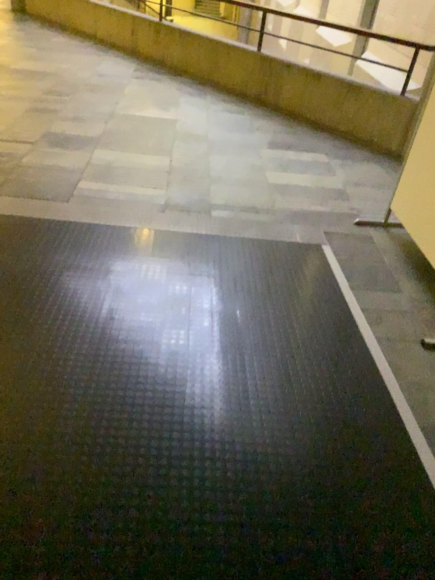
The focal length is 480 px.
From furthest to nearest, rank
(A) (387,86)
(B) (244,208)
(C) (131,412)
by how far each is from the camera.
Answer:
(A) (387,86), (B) (244,208), (C) (131,412)

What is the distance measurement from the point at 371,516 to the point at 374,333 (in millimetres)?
1051

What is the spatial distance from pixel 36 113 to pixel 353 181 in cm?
289

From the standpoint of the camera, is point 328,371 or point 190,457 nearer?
point 190,457

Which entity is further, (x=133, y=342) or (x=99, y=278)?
(x=99, y=278)

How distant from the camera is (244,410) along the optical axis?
1743 millimetres

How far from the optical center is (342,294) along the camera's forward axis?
8.21ft

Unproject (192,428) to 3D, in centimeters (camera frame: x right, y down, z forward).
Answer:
(-8, 49, 164)

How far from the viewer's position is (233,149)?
4230 mm

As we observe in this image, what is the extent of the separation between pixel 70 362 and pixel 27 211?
143 centimetres

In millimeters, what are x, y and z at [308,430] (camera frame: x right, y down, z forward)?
(321, 514, 1699)

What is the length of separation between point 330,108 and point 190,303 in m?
3.43

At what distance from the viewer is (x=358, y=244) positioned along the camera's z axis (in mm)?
3078

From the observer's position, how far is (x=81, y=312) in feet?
6.94

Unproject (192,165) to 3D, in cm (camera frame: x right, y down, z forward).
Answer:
(-19, -94, 384)

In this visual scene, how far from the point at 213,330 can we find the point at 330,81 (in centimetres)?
368

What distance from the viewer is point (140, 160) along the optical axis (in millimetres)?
3797

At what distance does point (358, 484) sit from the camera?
4.99 feet

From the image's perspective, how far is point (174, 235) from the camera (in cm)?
287

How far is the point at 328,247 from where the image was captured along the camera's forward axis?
2984 mm

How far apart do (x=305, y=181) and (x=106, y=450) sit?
9.50 ft

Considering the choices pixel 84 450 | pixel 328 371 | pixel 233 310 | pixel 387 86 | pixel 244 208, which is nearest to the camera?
pixel 84 450

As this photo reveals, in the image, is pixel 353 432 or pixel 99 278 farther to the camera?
pixel 99 278
